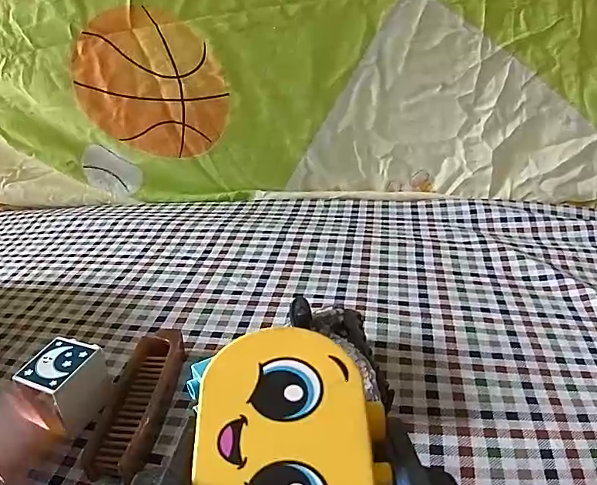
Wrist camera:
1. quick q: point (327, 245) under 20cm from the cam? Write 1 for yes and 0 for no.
0
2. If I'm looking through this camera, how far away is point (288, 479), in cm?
approx. 8.5cm
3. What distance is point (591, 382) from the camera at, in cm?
approx. 22.0cm
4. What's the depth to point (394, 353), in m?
approx. 0.252m
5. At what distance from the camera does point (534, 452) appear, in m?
approx. 0.181m
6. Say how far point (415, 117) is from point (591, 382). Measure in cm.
approx. 28.6cm
